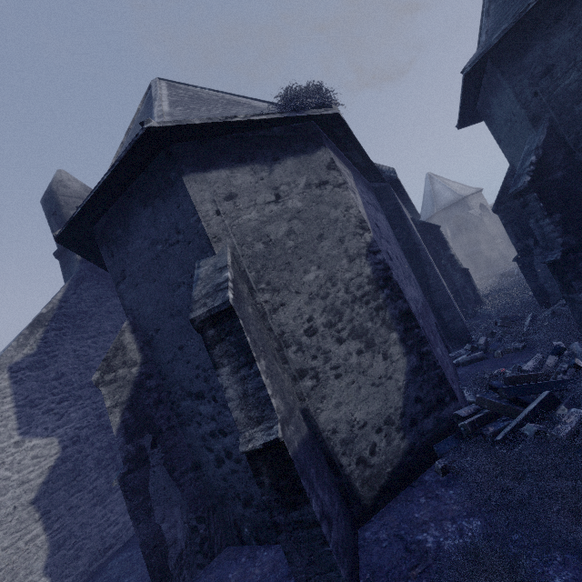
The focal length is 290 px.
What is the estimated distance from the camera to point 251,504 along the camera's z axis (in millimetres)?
5355

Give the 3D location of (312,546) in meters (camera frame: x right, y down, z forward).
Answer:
(0.26, 3.09, 3.52)

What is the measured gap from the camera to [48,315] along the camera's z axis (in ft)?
29.1

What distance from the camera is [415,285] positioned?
30.4 ft

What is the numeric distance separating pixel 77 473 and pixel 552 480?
10.1m

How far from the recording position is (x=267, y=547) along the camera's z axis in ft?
17.1

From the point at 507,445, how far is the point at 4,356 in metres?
11.4

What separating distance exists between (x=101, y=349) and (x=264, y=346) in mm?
7911

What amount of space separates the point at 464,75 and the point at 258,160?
19.2 ft

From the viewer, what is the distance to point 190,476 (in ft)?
19.1

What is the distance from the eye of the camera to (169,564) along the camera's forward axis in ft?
17.1

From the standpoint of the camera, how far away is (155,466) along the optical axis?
221 inches

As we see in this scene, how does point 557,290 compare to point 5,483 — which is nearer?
point 5,483

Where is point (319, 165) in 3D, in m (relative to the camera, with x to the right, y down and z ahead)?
(0.62, -2.72, 6.34)

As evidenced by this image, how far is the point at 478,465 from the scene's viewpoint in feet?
13.7

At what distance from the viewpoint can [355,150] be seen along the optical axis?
8.29 metres

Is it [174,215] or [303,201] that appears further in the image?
[303,201]

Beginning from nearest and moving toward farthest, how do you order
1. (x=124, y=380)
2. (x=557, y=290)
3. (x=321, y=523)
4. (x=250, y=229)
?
(x=321, y=523), (x=250, y=229), (x=124, y=380), (x=557, y=290)

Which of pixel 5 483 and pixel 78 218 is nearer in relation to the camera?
pixel 78 218

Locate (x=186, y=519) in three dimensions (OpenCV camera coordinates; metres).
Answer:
(-1.99, 4.37, 5.57)

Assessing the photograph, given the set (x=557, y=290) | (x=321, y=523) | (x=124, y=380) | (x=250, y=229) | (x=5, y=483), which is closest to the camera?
(x=321, y=523)

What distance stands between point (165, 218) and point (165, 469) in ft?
16.0

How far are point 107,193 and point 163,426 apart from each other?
477 cm
